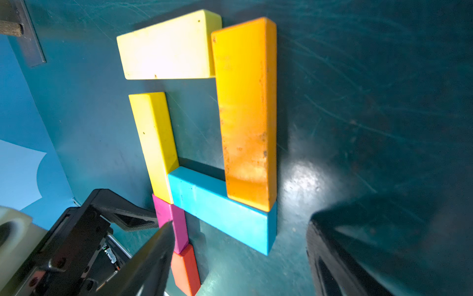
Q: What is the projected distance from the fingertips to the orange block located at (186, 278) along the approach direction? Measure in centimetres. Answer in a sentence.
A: The forward distance from the fingertips along the tool axis to the orange block located at (186, 278) is 3.7 cm.
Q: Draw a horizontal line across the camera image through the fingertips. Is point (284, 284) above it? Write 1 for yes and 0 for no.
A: 0.
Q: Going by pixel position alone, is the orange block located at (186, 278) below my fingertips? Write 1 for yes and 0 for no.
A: 1.
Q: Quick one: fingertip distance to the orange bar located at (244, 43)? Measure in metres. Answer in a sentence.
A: Measured at the fingertips, my distance to the orange bar located at (244, 43) is 0.094 m.
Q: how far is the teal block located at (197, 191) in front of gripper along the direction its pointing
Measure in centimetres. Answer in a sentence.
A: The approach depth from the fingertips to the teal block located at (197, 191) is about 3.1 cm.
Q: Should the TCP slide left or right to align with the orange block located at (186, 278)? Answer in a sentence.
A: To grasp the orange block located at (186, 278), the jaws have to slide left.
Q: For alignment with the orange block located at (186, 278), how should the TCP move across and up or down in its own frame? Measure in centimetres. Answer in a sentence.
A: To center the orange block located at (186, 278) on the tool axis, the gripper moves 5.5 cm to the left and 11.6 cm down.
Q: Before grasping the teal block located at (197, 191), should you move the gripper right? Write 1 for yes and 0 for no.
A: 0
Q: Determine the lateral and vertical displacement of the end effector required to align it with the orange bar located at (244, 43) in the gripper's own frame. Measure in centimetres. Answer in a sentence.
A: In the gripper's frame, pointing the fingers straight at the orange bar located at (244, 43) calls for a shift of 0.3 cm to the right and 9.1 cm up.
